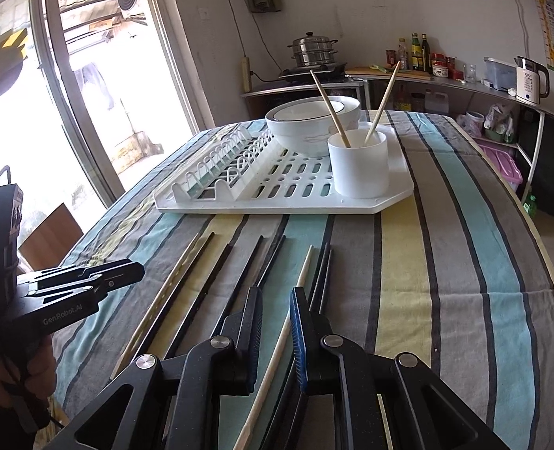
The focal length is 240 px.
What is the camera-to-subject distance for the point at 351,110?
304 mm

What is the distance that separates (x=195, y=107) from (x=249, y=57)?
50.4 centimetres

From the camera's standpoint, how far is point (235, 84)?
1.268 m

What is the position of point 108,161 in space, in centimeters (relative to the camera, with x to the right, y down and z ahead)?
(-74.5, -28.9, 86.2)

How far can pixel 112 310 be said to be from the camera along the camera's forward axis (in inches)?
8.64

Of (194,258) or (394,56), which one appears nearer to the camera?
(194,258)

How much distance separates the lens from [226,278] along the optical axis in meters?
0.227

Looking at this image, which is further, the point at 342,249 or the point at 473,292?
the point at 342,249

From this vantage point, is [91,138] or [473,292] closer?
[473,292]

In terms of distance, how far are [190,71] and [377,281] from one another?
1345mm

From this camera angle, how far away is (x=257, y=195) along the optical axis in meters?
0.328

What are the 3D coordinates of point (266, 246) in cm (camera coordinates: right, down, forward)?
(-1.1, 2.2, 25.0)

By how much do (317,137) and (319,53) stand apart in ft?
3.876

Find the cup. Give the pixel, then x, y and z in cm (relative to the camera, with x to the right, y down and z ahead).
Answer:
(360, 166), at (8.5, -6.0, 23.4)

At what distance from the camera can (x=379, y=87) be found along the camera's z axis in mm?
1182

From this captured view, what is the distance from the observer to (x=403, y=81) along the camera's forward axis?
111.7 cm

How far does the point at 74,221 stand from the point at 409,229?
3.560 feet

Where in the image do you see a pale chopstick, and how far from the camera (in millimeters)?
[275, 358], 155 millimeters

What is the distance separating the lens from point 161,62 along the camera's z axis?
102.4cm
